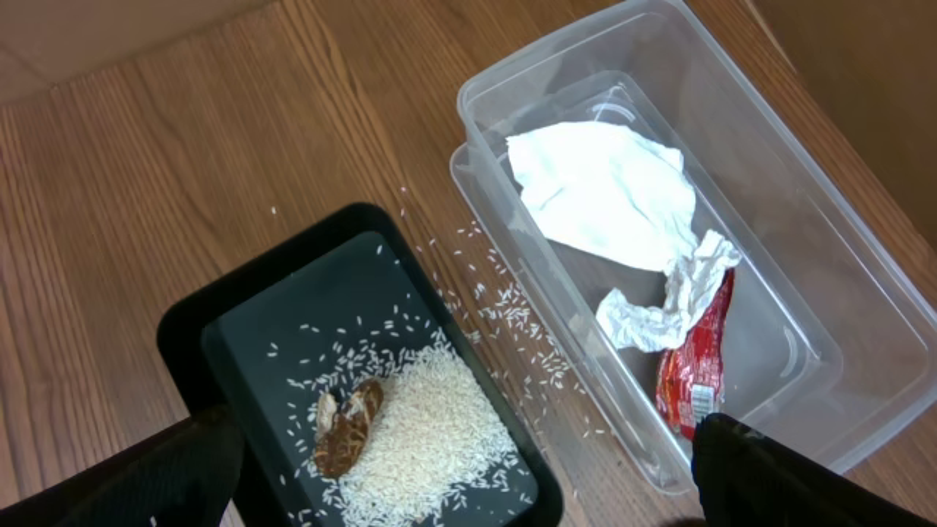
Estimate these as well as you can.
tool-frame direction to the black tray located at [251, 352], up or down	down
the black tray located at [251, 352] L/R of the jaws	left
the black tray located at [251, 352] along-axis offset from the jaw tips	9 inches
